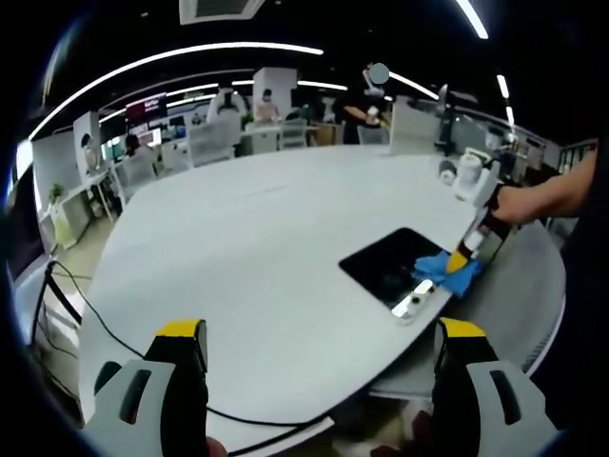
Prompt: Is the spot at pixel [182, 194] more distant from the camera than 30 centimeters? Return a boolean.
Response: true

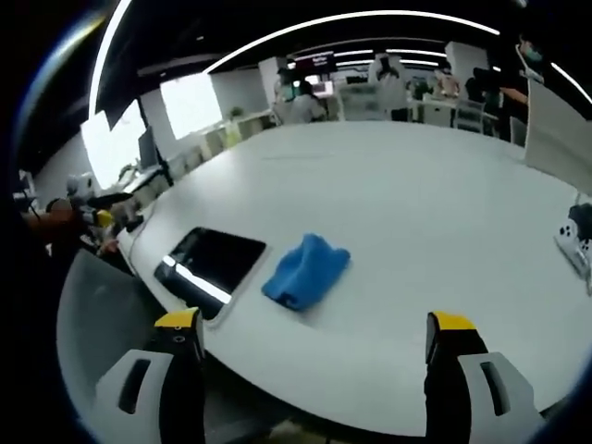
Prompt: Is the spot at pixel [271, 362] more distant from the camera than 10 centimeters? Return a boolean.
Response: true

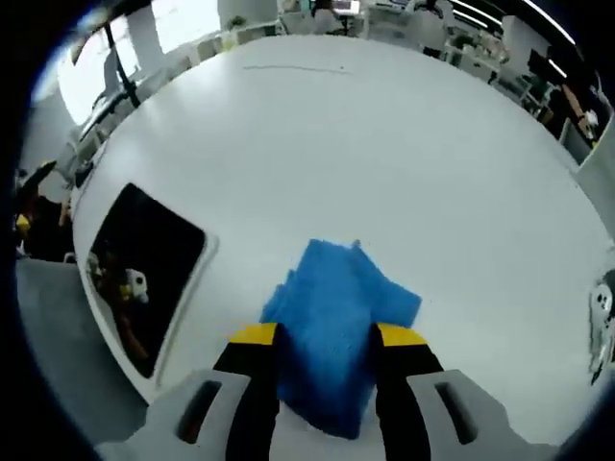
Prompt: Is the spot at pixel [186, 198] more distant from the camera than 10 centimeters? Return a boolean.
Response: true

